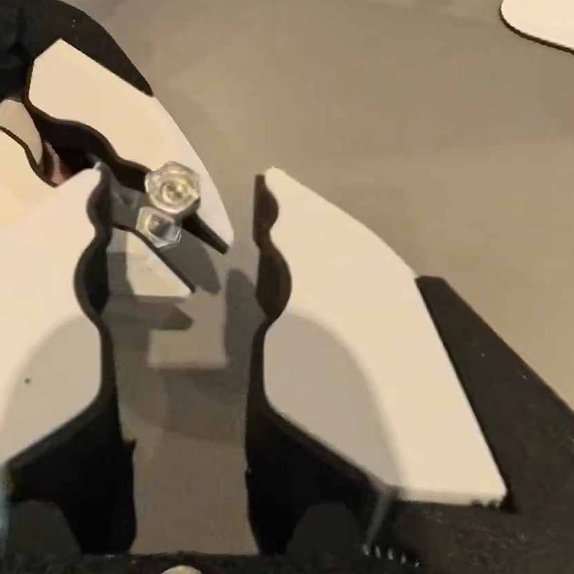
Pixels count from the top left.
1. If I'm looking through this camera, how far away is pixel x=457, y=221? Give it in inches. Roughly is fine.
~11in
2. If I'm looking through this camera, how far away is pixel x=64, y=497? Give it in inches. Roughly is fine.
~3in
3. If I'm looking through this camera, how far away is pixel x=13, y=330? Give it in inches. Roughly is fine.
~3in
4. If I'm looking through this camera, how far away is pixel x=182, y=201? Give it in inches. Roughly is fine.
~5in
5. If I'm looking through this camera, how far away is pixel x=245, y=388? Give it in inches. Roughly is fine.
~9in
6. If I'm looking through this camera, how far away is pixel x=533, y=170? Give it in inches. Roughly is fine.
~12in
